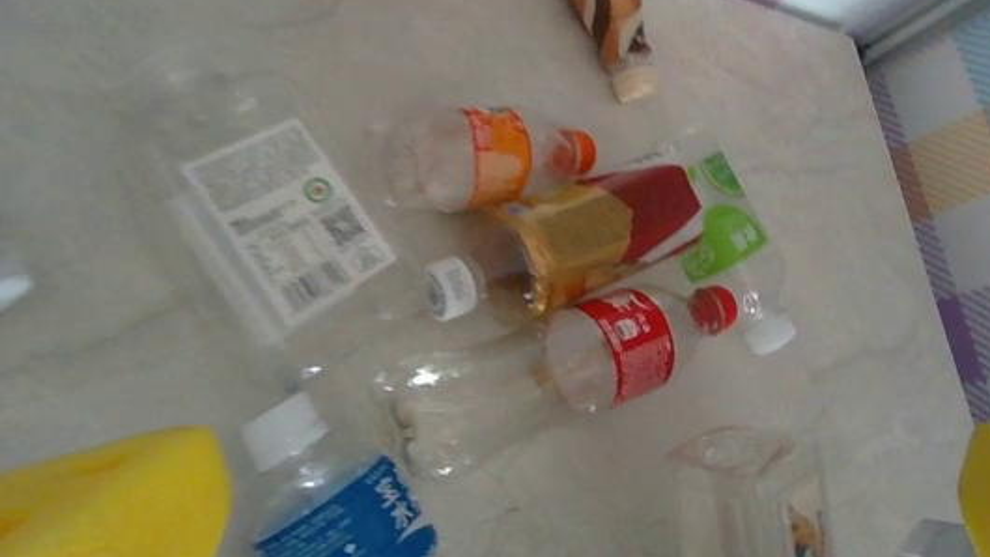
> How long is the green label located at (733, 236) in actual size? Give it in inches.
Estimated 2.2 in.
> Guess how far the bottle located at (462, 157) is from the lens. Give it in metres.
About 0.393 m from the camera.
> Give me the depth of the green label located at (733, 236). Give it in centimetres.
Its depth is about 48.9 cm.
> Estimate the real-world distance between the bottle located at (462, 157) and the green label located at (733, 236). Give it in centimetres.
About 19.6 cm, straight-line.
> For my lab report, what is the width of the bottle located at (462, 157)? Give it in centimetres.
5.2 cm
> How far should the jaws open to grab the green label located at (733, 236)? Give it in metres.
Something like 0.037 m.
